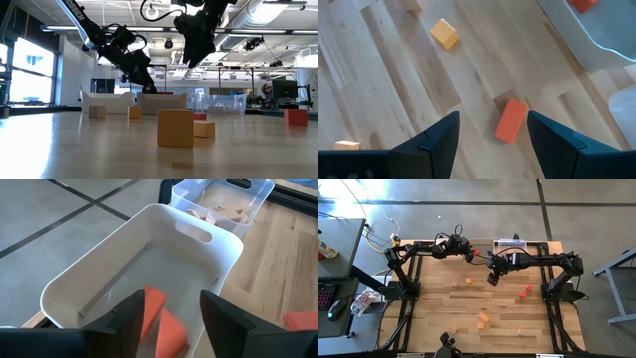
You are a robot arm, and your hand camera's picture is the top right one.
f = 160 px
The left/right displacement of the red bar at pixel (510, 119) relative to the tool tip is 3.4 centimeters right.
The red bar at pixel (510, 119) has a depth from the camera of 23.6 centimeters.
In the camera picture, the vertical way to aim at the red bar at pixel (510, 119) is down.
